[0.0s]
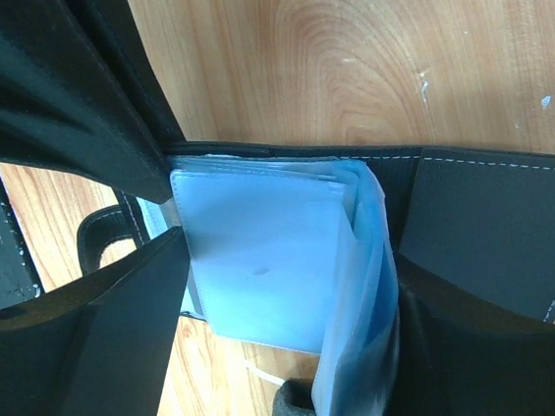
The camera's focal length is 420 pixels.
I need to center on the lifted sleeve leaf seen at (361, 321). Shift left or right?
right
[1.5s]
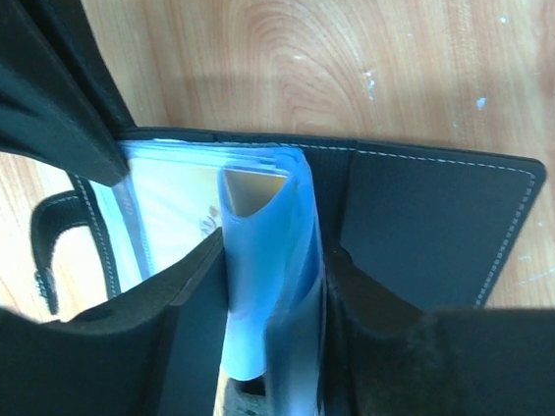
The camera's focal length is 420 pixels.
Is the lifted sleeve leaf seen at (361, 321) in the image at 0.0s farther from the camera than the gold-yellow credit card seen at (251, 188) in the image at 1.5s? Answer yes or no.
No.
